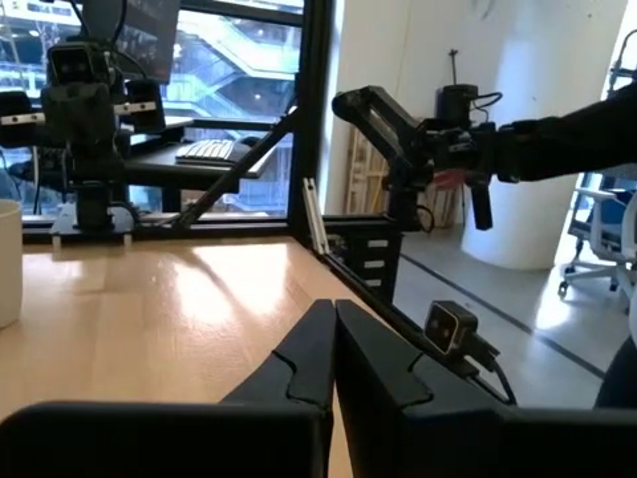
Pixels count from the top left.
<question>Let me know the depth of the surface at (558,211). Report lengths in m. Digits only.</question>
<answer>3.439</answer>
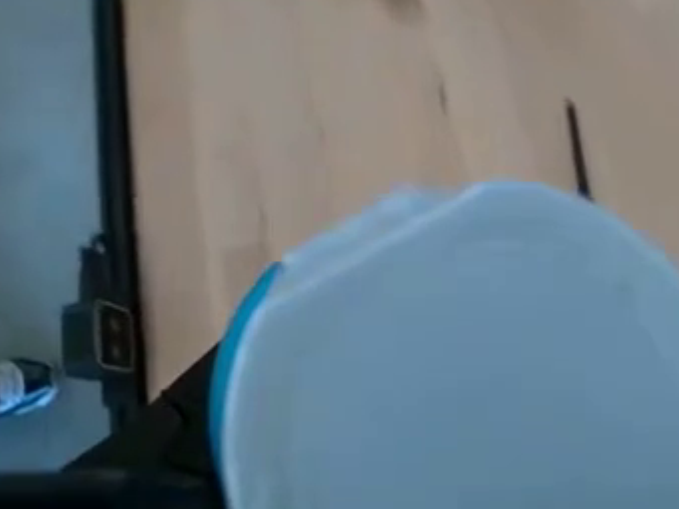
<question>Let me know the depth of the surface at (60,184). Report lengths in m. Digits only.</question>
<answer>1.442</answer>
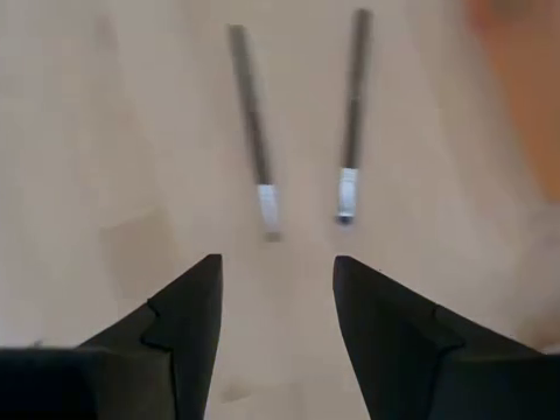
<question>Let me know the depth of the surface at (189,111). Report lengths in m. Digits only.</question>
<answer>0.241</answer>
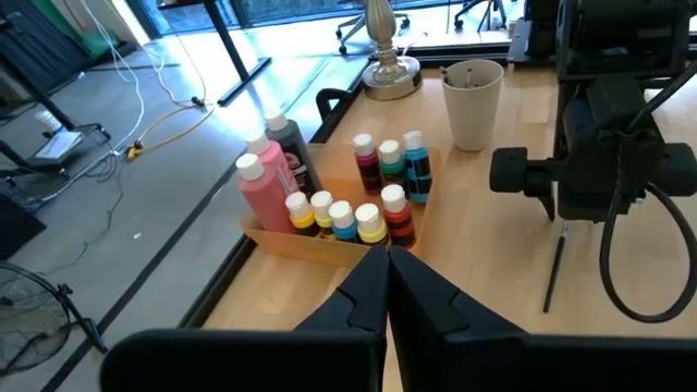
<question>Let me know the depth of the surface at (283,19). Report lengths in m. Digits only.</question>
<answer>3.775</answer>
